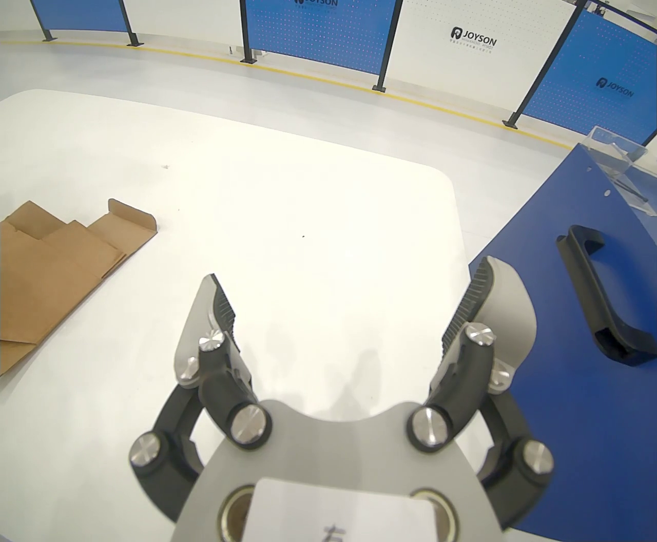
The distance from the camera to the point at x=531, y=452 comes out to 6 centimeters.
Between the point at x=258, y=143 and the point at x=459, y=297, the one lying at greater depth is the point at x=258, y=143.
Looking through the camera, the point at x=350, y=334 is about 25 centimeters away.
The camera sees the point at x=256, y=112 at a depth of 216 centimeters.
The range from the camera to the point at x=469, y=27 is 221 centimeters.
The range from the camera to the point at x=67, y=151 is 36 centimeters.
